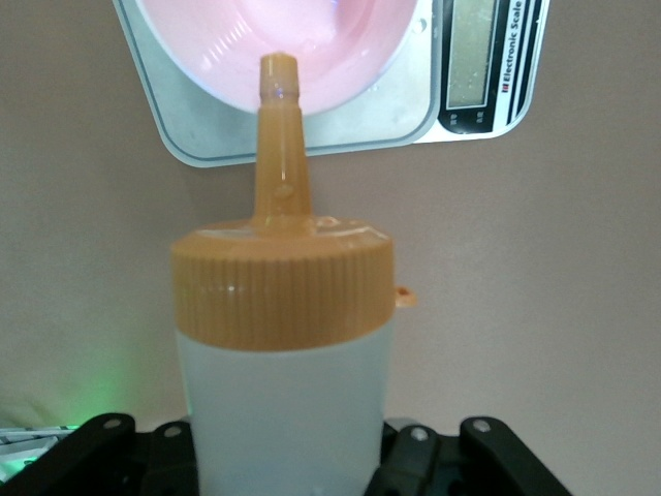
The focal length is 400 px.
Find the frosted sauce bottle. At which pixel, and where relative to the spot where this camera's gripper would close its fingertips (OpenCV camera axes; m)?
[284,404], offset (0.001, -0.030, -0.087)

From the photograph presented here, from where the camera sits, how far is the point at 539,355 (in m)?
0.34

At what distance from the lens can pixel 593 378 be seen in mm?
359

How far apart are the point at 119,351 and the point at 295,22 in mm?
315

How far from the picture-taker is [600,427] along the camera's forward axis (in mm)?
399

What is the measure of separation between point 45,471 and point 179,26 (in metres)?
0.12

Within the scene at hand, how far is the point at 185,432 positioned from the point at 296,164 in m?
0.11

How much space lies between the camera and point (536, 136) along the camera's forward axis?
0.24 meters

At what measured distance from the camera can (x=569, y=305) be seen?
312 millimetres

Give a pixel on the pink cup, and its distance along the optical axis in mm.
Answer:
[319,47], 182 mm

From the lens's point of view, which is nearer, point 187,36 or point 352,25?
point 187,36

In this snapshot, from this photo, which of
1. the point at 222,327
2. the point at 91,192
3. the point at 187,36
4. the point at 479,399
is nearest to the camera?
the point at 222,327

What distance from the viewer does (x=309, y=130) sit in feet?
0.68

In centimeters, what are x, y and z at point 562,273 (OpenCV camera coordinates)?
(17.1, 1.8, 29.6)

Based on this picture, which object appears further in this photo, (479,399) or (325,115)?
(479,399)

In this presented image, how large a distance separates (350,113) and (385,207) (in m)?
0.08

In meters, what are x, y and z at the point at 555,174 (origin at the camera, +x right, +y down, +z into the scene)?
(0.142, -0.048, 0.253)

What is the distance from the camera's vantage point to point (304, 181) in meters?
0.20

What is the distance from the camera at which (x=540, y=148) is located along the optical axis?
0.802ft
